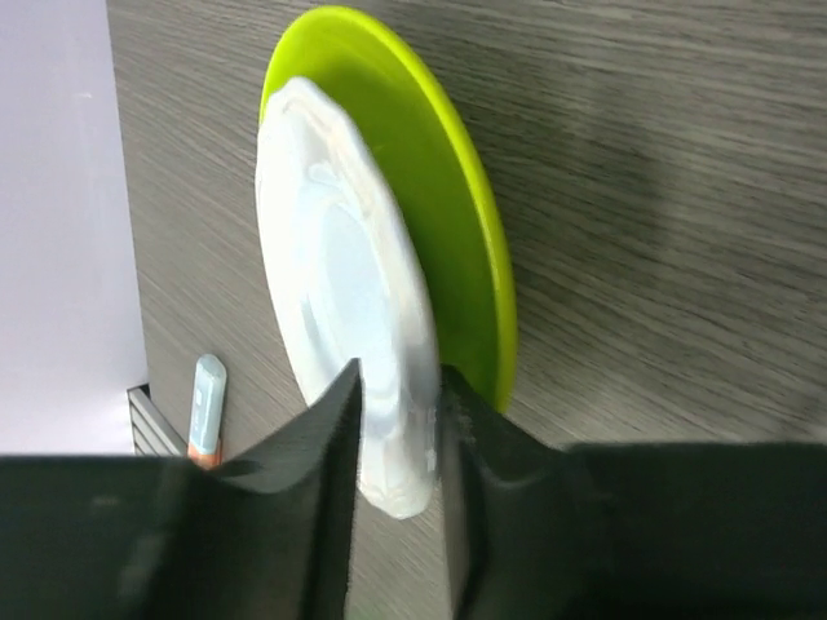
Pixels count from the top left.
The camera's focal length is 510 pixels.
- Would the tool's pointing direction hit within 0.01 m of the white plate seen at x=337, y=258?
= No.
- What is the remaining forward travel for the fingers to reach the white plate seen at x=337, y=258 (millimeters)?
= 44
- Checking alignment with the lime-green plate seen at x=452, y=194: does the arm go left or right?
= right
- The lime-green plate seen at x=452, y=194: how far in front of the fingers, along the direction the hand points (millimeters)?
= 35
